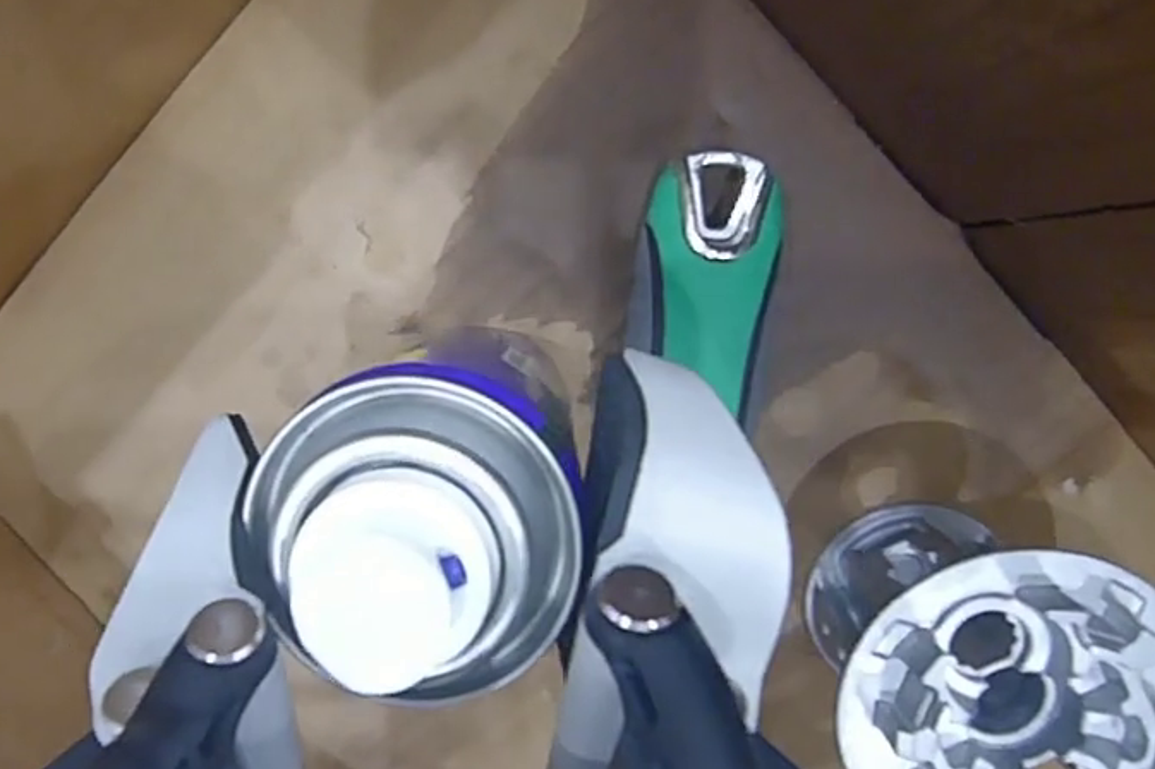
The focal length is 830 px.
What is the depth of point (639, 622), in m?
0.084
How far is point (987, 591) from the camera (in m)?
0.130
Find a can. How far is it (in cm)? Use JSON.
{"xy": [409, 526], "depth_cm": 8.6}
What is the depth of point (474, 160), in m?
0.184
